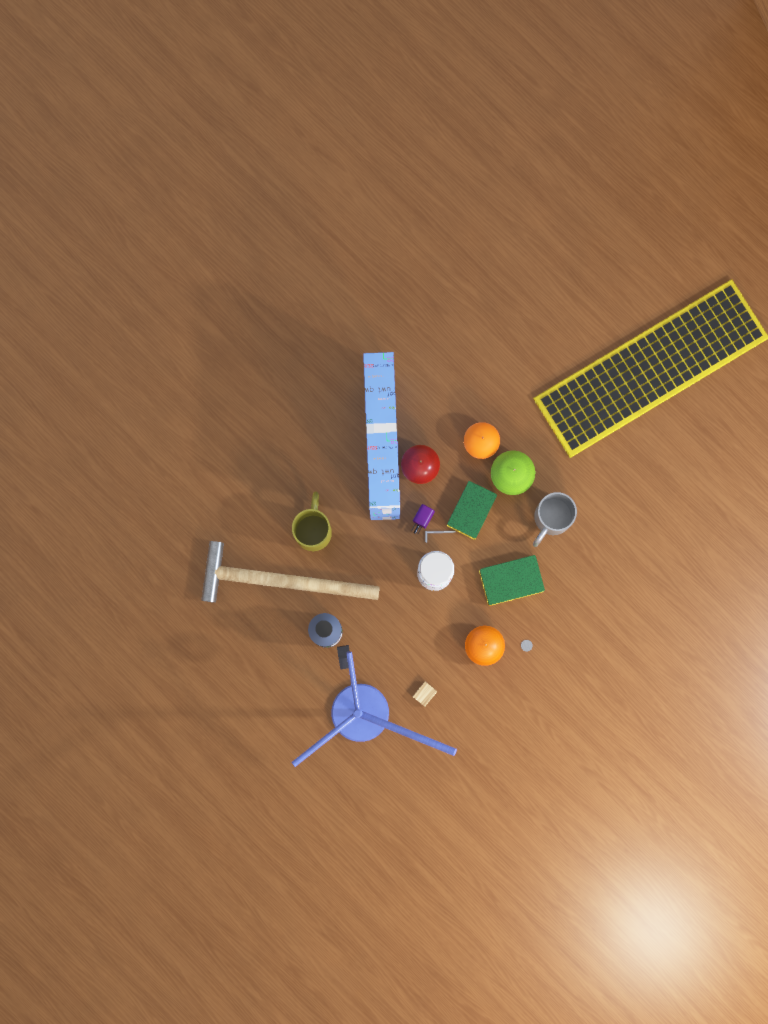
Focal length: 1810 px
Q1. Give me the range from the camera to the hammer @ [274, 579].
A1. 3.31 m

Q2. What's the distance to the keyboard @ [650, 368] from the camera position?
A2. 3.36 m

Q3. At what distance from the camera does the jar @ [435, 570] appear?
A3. 3.20 m

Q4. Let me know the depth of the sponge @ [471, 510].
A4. 3.31 m

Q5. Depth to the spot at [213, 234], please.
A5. 3.40 m

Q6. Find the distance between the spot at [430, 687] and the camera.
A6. 3.29 m

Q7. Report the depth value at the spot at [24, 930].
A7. 3.27 m

